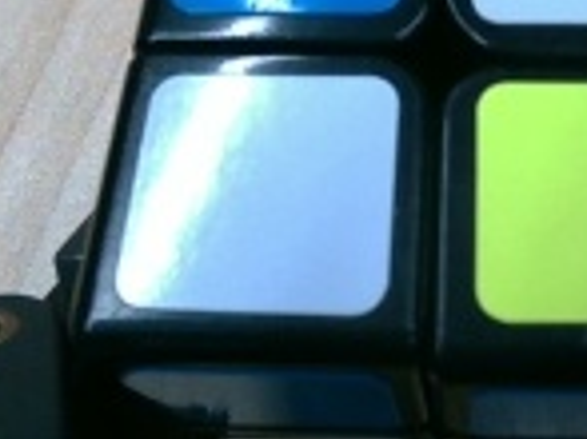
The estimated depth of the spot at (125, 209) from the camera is 5.8cm.
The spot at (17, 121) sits 12.4cm from the camera.
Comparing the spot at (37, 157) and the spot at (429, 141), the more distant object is the spot at (37, 157).
